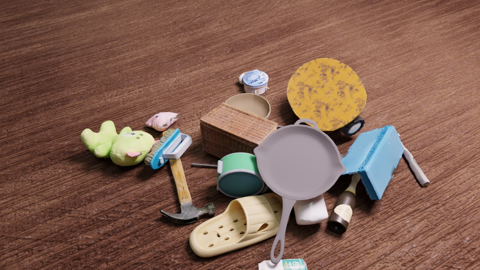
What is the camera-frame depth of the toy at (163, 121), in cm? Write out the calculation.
Edge pixels: (145, 123), (178, 114)
Physical size across the line of sight ≈ 10.8 cm
Apparent size = √((178 − 145)² + (123 − 114)²) = 34 px
Focal length ≈ 340 px
Depth = focal length × physical size ÷ apparent size = 340 × 10.8 ÷ 34 = 108.0 cm
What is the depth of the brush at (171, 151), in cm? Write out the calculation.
Edge pixels: (182, 133), (152, 168)
Physical size across the line of sight ≈ 13.0 cm
Apparent size = √((182 − 152)² + (168 − 133)²) = 46 px
Depth = focal length × physical size ÷ apparent size = 340 × 13.0 ÷ 46 = 96.1 cm
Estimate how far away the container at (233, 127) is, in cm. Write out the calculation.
Edge pixels: (199, 126), (277, 126)
Physical size across the line of sight ≈ 21.8 cm
Apparent size = 277 − 199 = 78 px
Depth = focal length × physical size ÷ apparent size = 340 × 21.8 ÷ 78 = 95.0 cm
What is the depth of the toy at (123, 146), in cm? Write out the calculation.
Edge pixels: (82, 131), (148, 153)
Physical size across the line of sight ≈ 20.1 cm
Apparent size = √((148 − 82)² + (153 − 131)²) = 70 px
Depth = focal length × physical size ÷ apparent size = 340 × 20.1 ÷ 70 = 97.6 cm
